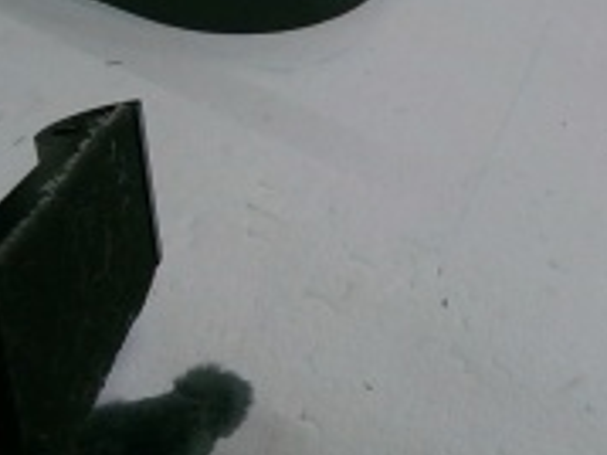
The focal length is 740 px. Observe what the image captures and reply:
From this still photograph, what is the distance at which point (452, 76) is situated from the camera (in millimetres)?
294

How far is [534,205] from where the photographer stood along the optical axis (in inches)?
9.91

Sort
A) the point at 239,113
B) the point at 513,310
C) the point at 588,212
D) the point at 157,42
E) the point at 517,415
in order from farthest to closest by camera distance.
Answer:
1. the point at 157,42
2. the point at 239,113
3. the point at 588,212
4. the point at 513,310
5. the point at 517,415

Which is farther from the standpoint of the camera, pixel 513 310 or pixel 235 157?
pixel 235 157

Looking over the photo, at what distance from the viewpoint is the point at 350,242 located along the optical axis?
0.238 m

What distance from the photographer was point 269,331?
216 millimetres

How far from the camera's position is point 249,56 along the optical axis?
295mm

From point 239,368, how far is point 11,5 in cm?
19.4

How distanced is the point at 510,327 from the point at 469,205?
49 millimetres

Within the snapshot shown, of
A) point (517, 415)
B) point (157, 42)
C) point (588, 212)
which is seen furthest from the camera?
point (157, 42)

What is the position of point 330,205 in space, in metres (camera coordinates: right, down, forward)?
(0.010, -0.008, 0.248)

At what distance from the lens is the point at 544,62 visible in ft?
0.995

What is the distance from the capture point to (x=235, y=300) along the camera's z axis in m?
0.223

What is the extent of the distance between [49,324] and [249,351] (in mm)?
132

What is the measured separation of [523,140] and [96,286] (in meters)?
0.213

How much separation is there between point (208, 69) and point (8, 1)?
93 millimetres

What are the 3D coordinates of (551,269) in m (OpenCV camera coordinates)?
(0.080, 0.014, 0.234)

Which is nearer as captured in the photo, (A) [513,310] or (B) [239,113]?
(A) [513,310]

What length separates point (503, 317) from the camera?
22.2 centimetres

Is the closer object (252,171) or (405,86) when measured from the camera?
(252,171)

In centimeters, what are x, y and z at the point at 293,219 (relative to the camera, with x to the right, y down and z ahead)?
(-0.3, -0.3, 24.3)

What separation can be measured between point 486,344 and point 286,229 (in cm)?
7.2

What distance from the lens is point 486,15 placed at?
32.3cm
